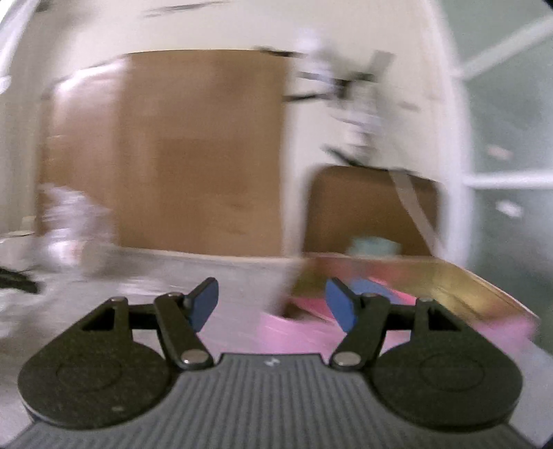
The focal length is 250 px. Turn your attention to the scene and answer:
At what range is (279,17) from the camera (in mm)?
507

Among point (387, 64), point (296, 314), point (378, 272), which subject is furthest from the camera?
point (387, 64)

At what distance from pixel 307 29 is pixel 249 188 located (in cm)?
38.2

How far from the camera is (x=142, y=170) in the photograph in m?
0.532

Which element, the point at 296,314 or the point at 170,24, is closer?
the point at 296,314

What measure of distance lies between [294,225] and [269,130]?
0.212 metres

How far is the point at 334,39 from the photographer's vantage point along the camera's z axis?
1.691 ft

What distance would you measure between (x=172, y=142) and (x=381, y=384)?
576 mm

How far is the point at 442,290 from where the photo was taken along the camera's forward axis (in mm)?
409

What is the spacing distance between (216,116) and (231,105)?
40 mm

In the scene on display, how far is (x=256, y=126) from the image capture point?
1.730ft

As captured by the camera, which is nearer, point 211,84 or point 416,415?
point 416,415

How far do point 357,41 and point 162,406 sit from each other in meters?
0.741

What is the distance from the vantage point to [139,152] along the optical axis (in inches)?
20.69

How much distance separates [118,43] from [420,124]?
2.808ft

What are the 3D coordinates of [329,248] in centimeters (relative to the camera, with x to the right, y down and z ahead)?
(12.9, 5.2, 53.2)

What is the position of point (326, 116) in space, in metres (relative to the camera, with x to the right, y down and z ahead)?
(0.130, -0.242, 0.533)

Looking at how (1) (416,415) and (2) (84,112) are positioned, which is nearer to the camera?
(1) (416,415)

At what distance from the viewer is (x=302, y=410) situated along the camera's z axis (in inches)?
1.59

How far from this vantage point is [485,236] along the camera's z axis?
399 millimetres

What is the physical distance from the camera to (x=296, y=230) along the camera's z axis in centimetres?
54.8

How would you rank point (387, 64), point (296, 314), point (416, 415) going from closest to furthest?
1. point (416, 415)
2. point (296, 314)
3. point (387, 64)

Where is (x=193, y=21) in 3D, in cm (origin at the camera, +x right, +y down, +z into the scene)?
(-19.9, -53.4, 50.3)
